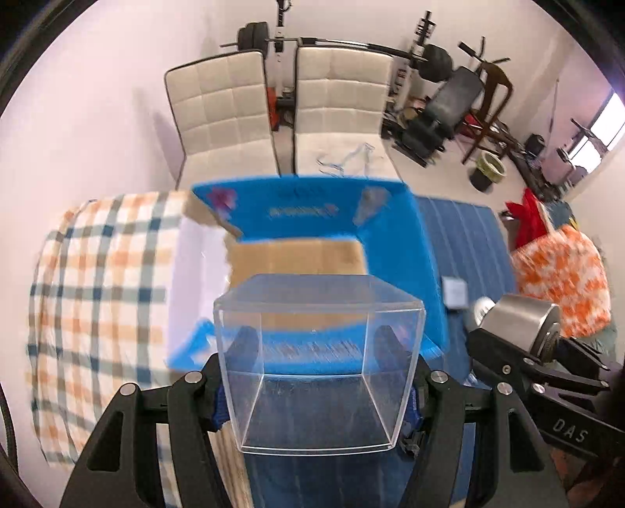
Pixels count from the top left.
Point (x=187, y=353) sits 24.3 centimetres from the camera.
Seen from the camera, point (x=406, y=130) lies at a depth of 147.5 centimetres.
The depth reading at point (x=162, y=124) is 85.8 centimetres.
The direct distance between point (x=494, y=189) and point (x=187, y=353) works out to 226.5 centimetres.
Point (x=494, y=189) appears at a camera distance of 156.6 centimetres.
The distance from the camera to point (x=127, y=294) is 34.3 centimetres.
